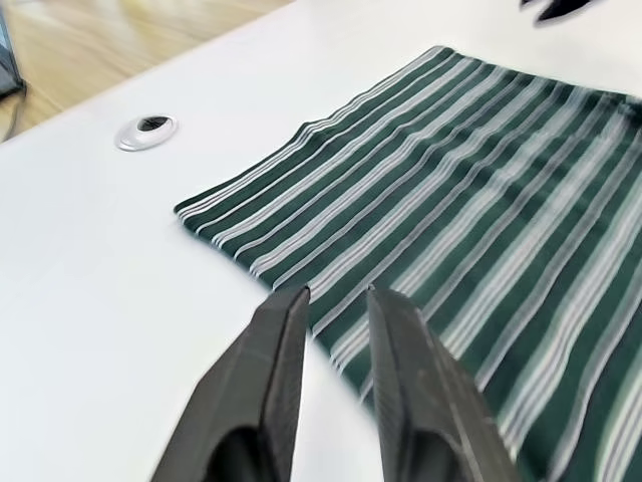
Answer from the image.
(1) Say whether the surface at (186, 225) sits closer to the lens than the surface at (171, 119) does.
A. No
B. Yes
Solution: B. Yes
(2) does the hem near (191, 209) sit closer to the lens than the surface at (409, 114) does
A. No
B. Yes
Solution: B. Yes
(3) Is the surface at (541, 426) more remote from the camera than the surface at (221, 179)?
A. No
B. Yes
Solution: A. No
